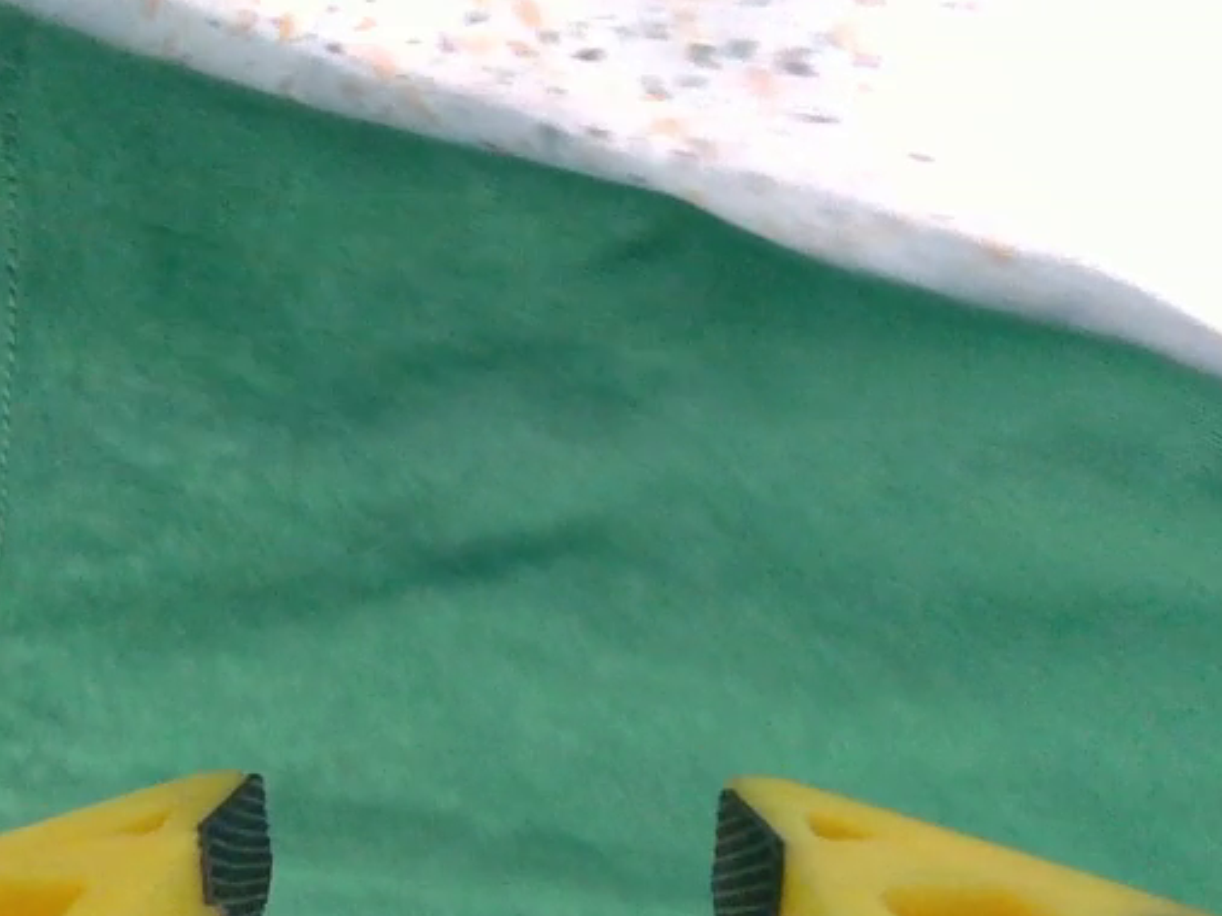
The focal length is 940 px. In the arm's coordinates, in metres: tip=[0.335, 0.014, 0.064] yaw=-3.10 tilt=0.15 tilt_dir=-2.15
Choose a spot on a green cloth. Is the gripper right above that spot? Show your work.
Green cloth: pixel (480, 497)
Where the gripper would land: (455, 581)
Gap right in the picture ≈ 0.004 m
Gap up in the picture ≈ 0.015 m
Picture right, in the arm's axes = (cos(yaw), sin(yaw)) = (cos(-3.10), sin(-3.10)) = (-0.999, -0.042)
Picture up, in the arm's axes = (-sin(yaw), cos(yaw)) = (0.042, -0.999)
Move = gap right × picture right + gap up × picture up = 0.004 × (-0.999, -0.042) + 0.015 × (0.042, -0.999) = (-0.003, -0.015) m
New position = tip + move = (0.335, 0.014) + (-0.003, -0.015) = (0.332, -0.001) m
Length of the move = √((-0.003)² + (-0.015)²) = 0.015 m
Lined up (within 0.02 m)? 0.015 < 0.02, so yes
